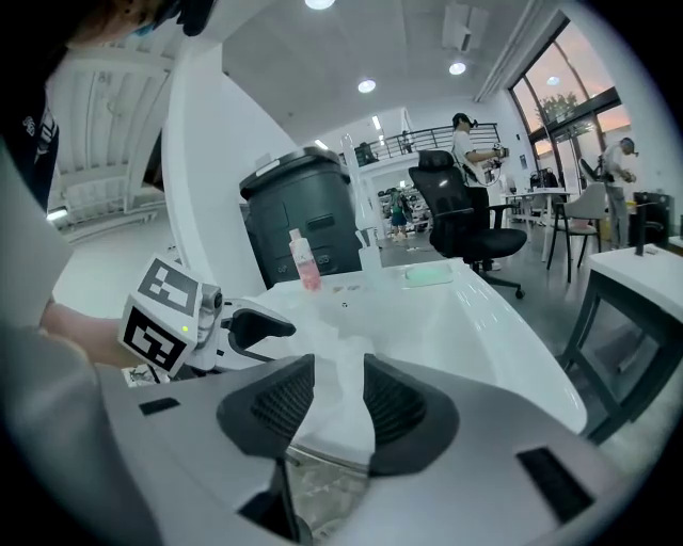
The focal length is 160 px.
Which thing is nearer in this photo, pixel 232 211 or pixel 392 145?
pixel 232 211

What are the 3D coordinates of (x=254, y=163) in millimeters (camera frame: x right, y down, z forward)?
(-1095, -1452, 1657)

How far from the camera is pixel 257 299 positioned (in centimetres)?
57.0

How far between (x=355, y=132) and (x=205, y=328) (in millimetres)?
6781

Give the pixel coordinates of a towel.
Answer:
(340, 411)

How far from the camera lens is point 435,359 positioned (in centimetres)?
31.3

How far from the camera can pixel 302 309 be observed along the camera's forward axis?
0.477 metres

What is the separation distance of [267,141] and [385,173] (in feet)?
13.388

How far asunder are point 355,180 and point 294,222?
1.806 feet

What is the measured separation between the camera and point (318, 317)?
47.1 cm

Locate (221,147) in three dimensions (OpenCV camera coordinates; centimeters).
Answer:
(-57.2, -62.5, 54.1)

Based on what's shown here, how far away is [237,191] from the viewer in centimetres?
65.4

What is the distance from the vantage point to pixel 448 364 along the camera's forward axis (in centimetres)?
26.4

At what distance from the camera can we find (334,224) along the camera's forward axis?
2.170ft

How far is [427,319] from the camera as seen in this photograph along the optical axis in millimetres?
385

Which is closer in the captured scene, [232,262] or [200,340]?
[200,340]

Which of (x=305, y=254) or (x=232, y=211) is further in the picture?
(x=232, y=211)

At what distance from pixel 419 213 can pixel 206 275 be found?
19.216 feet
